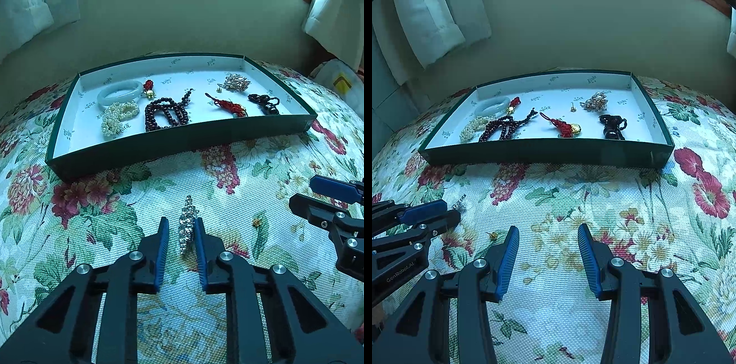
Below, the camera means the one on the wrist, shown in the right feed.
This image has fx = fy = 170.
the tray located at (547, 152) camera range: 17.0 cm
deeper of pixel (603, 102) and pixel (626, 174): Pixel (603, 102)
depth of pixel (560, 313): 10.0 cm
pixel (493, 241) depth (from camera): 14.2 cm
estimated depth of pixel (610, 217): 14.0 cm
